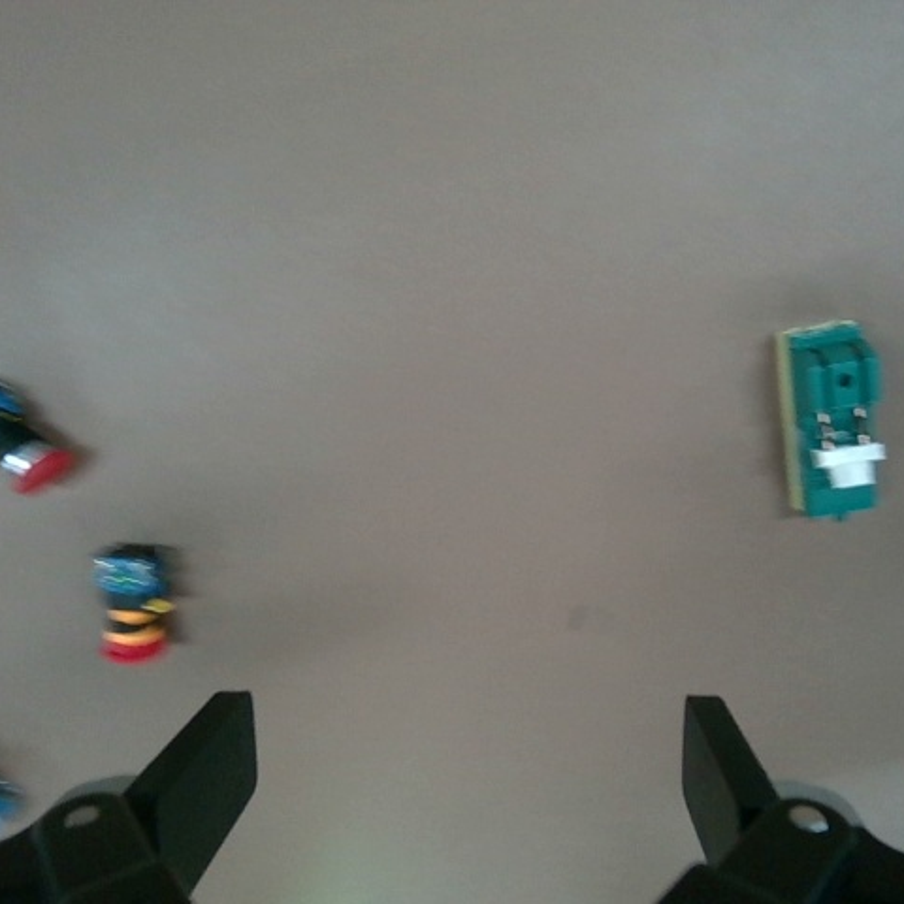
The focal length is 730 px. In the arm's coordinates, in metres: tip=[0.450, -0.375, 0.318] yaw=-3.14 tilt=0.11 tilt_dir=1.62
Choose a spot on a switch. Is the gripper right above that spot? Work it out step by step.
Switch: at (829, 445)
Going straight down, the gripper lands at: (496, 455)
Gap right in the picture ~ 0.204 m
Gap up in the picture ~ 0.012 m
Picture right, in the arm's axes = (cos(yaw), sin(yaw)) = (cos(-3.14), sin(-3.14)) = (-1.000, -0.002)
Picture up, in the arm's axes = (-sin(yaw), cos(yaw)) = (0.002, -1.000)
Move = gap right * picture right + gap up * picture up = 0.204 * (-1.000, -0.002) + 0.012 * (0.002, -1.000) = (-0.204, -0.012) m
Goal = tip + move = (0.450, -0.375) + (-0.204, -0.012) = (0.246, -0.387) m
Length of the move = sqrt((-0.204)**2 + (-0.012)**2) = 0.204 m
Lined up (within 0.02 m)? 0.204 >= 0.02, so no
